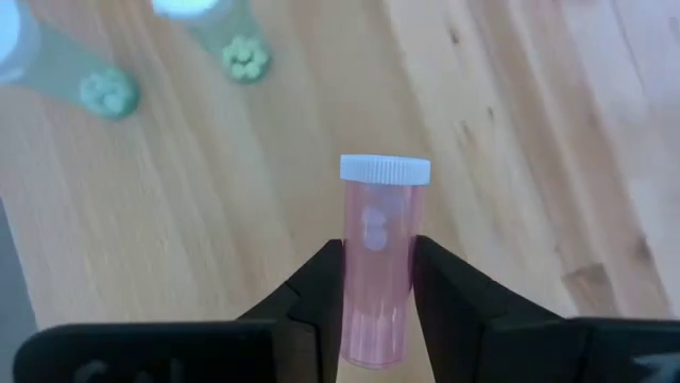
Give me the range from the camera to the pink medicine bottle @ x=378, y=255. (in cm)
around 9.5 cm

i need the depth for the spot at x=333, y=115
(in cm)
around 15.8 cm

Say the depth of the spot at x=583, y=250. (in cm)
around 30.2 cm

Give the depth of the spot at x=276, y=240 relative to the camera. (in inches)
around 6.1 in

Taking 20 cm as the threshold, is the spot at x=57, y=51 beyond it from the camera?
no

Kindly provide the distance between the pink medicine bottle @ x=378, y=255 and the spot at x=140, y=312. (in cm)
around 12.2 cm

